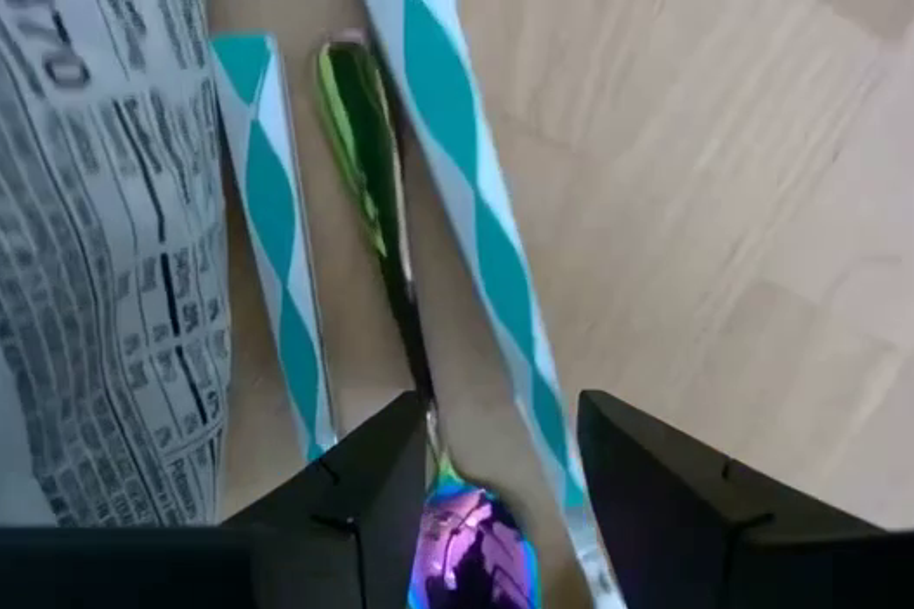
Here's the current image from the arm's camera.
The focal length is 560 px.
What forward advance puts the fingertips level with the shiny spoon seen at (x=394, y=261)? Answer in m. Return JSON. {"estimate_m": 0.011}
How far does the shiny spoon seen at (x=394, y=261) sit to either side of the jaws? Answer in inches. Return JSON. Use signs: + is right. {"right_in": -0.8}
